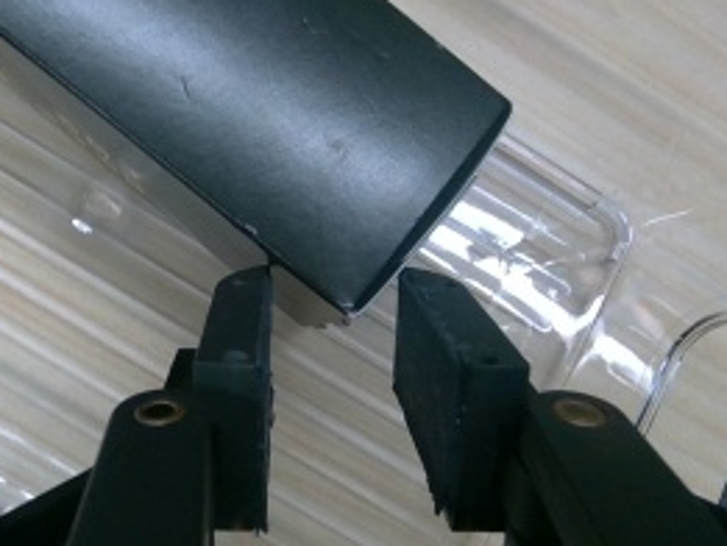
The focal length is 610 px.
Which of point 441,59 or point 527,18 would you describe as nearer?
point 441,59

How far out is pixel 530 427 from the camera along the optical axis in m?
0.07

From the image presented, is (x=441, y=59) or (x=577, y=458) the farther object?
(x=441, y=59)

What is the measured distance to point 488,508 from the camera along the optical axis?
80mm

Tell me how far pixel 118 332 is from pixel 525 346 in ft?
0.35

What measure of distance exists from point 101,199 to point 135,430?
100mm

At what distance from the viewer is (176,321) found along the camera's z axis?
0.15 m

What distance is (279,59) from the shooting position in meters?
0.09

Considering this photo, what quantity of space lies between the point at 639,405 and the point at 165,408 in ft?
0.49

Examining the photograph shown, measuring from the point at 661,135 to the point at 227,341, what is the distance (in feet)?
0.53

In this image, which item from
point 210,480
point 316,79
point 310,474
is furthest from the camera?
point 310,474

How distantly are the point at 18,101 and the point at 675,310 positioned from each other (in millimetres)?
187

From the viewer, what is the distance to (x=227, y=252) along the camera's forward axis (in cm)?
11.6

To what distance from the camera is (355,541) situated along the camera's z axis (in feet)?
0.50

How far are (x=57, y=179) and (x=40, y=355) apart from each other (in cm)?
4.4

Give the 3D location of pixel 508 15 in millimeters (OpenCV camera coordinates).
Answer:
(41, -75, 182)

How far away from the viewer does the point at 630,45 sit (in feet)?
0.63

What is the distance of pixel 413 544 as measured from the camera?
156 millimetres

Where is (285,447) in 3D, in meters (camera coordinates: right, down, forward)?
(-0.020, 0.044, 0.150)

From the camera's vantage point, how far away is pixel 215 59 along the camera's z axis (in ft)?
0.27

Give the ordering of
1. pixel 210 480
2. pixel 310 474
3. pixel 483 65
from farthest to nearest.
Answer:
1. pixel 483 65
2. pixel 310 474
3. pixel 210 480

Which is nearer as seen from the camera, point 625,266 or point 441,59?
point 441,59

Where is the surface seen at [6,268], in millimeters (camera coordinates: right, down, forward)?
(-87, -1, 138)
